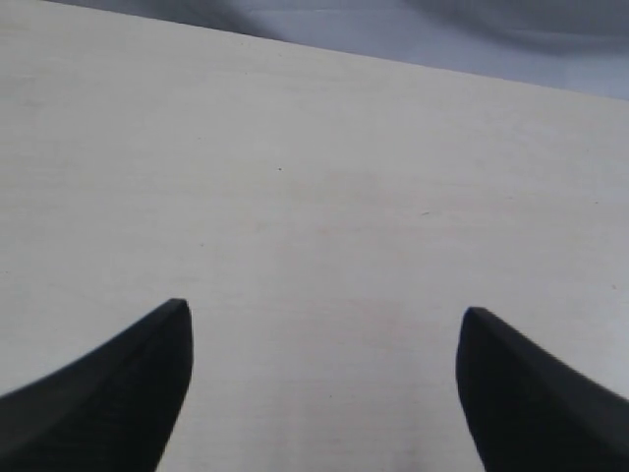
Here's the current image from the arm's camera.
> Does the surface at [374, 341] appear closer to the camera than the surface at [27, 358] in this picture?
No.
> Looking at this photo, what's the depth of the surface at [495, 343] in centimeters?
9.8 centimeters.
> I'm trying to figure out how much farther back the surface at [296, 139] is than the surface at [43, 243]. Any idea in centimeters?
9.6 centimeters.
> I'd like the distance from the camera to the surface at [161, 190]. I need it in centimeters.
36.8 centimeters.
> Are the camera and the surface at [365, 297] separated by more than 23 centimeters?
Yes.
